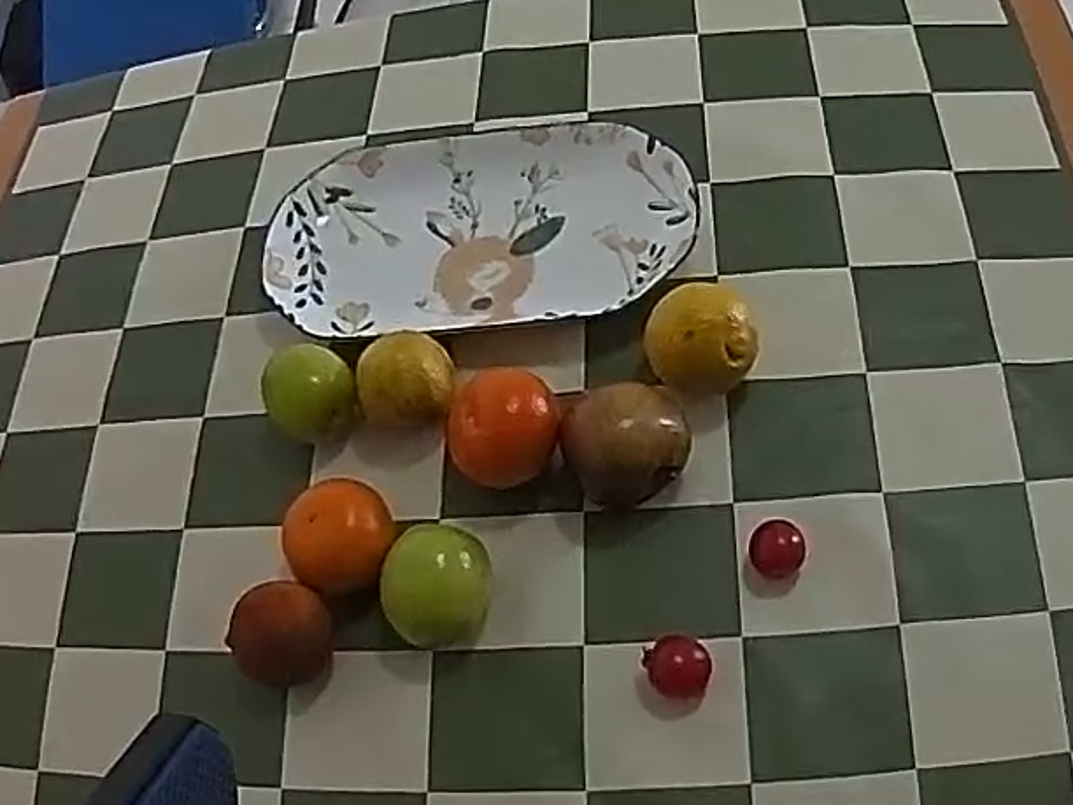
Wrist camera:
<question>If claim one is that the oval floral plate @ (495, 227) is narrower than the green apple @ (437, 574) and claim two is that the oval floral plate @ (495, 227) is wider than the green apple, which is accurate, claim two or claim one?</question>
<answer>Claim two</answer>
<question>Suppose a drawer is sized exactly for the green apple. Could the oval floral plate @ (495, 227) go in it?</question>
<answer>No</answer>
